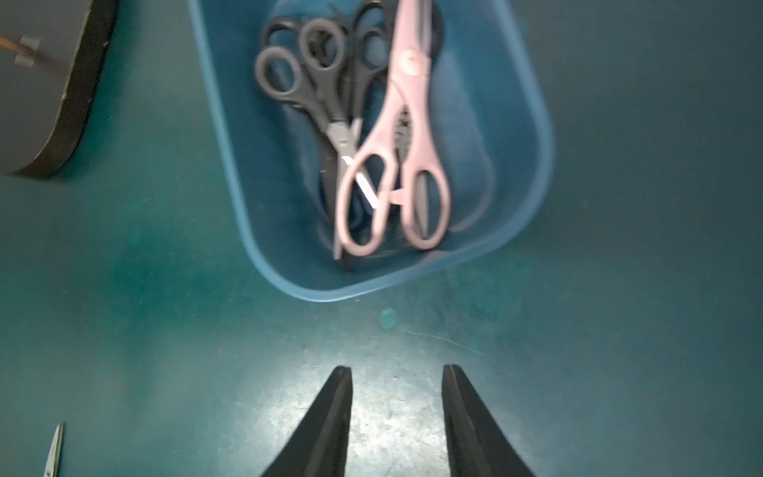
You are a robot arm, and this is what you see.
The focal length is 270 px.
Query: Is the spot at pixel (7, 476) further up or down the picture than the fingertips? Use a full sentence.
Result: In the picture, the spot at pixel (7, 476) appears further down.
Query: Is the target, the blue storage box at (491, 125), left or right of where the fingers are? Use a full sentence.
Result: Relative to the end effector, the blue storage box at (491, 125) falls on the right.
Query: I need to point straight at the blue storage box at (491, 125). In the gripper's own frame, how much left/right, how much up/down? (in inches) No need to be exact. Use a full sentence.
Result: To line the gripper up with the blue storage box at (491, 125) in its own frame, it should move 3 inches right and 3 inches up.
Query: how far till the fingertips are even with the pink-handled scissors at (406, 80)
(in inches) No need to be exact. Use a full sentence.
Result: The pink-handled scissors at (406, 80) lies ahead of the gripper tips, along the gripper axis, by 6 inches.
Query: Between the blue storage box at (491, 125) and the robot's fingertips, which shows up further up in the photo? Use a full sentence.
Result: In the photo, the blue storage box at (491, 125) appears further up.
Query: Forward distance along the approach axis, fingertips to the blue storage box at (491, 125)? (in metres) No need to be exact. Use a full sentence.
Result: Measured along the approach axis, the fingertips are short of the blue storage box at (491, 125) by 0.14 metres.
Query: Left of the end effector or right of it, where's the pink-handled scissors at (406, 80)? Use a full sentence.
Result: With the gripper as reference, the pink-handled scissors at (406, 80) sits to the right.
